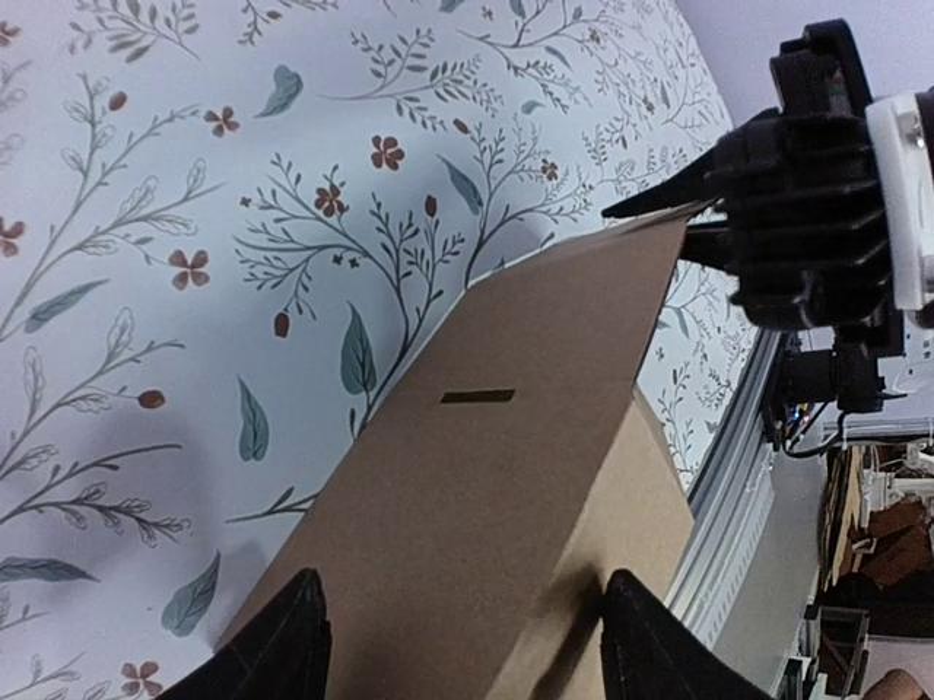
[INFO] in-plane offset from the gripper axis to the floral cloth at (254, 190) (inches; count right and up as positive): -2.8, 2.7
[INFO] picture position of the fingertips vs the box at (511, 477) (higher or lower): lower
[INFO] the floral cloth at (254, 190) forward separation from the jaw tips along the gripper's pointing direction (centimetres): 10.0
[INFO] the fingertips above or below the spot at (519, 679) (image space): above
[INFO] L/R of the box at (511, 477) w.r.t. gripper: right
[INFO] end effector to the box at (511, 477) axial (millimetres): 25
